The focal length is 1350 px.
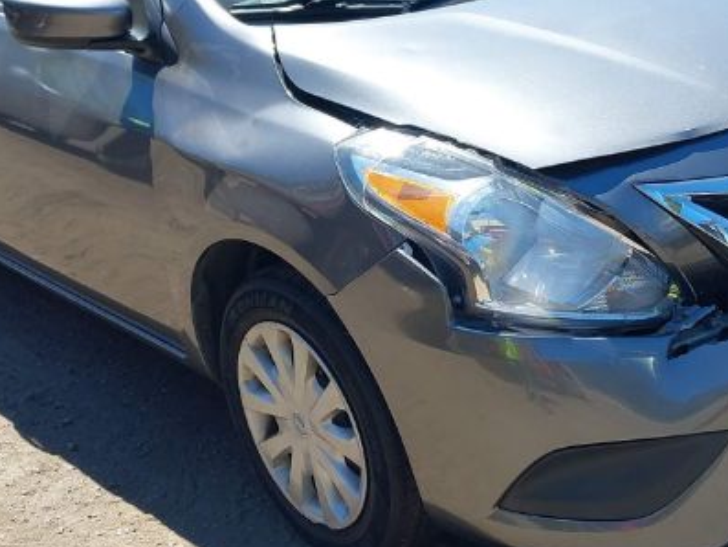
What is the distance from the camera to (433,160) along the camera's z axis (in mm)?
2765

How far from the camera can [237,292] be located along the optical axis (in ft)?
10.6

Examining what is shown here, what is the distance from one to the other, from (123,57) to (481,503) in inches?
60.2

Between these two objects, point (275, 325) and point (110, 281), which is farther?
point (110, 281)

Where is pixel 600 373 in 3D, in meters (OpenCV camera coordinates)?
(0.44, 0.19, 2.55)

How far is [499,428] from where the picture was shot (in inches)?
105

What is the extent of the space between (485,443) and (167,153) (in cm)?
114

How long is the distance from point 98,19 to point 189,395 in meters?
1.38

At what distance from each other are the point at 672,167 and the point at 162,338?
1577 mm

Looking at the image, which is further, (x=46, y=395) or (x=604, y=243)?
(x=46, y=395)

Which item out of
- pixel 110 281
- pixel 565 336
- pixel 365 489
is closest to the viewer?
pixel 565 336

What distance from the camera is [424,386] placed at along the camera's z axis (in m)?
2.75

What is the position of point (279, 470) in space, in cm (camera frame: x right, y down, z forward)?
(-21, 48, 337)

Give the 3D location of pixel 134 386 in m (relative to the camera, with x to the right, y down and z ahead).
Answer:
(-0.73, 0.36, 4.35)

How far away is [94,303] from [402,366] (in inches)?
57.6

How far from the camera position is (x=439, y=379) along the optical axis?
2.71m

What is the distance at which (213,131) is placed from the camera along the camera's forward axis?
319cm

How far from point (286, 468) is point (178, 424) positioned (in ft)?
2.71

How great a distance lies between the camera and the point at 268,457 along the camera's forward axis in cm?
337

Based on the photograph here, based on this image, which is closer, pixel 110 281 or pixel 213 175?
pixel 213 175

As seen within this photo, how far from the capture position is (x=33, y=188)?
395 cm

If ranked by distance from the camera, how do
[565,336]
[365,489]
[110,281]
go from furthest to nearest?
[110,281] > [365,489] > [565,336]

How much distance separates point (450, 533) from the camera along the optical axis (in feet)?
10.0
